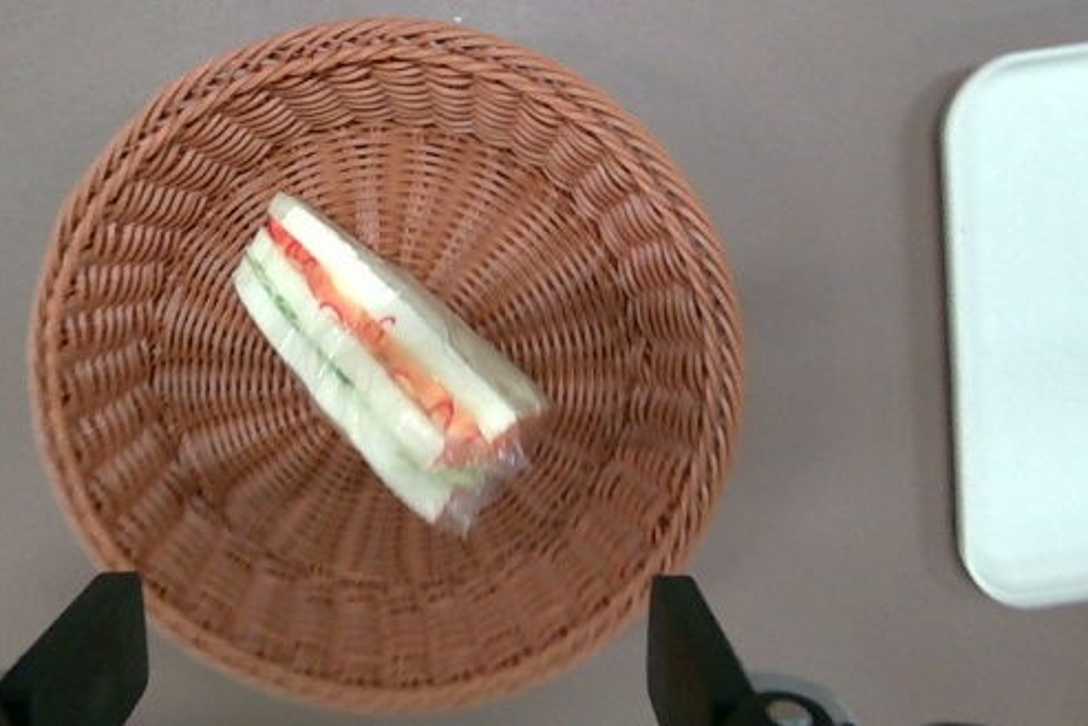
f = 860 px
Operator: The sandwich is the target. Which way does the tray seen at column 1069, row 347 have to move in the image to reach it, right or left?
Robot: left
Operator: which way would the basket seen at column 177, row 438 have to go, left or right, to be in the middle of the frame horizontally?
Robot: right
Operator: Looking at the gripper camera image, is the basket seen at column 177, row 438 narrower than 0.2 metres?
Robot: No
